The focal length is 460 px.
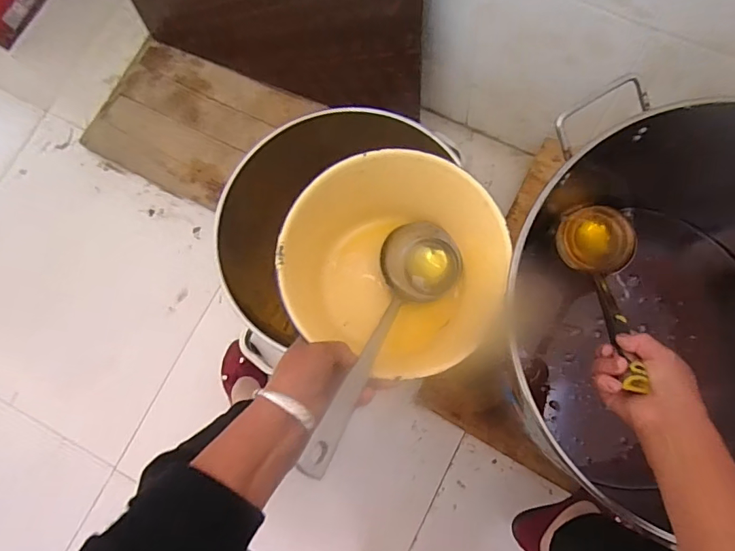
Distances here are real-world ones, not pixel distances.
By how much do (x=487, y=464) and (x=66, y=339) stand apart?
963 millimetres

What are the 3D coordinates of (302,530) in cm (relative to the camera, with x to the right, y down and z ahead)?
(-12.1, 49.4, 86.0)

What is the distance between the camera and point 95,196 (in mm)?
1142

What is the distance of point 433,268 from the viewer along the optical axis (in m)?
0.513

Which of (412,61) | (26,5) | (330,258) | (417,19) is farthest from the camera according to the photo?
(26,5)

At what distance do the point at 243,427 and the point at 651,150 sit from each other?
25.64 inches

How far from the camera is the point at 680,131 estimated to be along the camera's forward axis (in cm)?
60.4

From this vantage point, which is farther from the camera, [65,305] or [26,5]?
[26,5]

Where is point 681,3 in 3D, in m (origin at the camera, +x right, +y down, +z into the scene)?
(0.391, -0.333, 0.565)

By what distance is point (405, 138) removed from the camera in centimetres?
65.5

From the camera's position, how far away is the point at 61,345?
1095 millimetres

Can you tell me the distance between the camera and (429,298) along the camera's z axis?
1.711 ft

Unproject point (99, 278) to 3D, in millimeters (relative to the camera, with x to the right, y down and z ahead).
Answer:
(-599, 17, 1120)

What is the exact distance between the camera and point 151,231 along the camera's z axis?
1.102m

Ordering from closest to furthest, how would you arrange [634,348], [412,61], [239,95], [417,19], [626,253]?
[634,348] < [626,253] < [417,19] < [412,61] < [239,95]

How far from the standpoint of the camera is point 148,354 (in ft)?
3.428

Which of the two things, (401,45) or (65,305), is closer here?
(401,45)

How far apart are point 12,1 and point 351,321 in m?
1.284

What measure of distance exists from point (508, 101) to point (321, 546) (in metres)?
0.934

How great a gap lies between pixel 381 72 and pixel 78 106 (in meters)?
0.790

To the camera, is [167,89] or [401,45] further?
[167,89]

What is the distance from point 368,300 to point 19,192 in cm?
106.0

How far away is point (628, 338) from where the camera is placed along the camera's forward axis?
407 millimetres
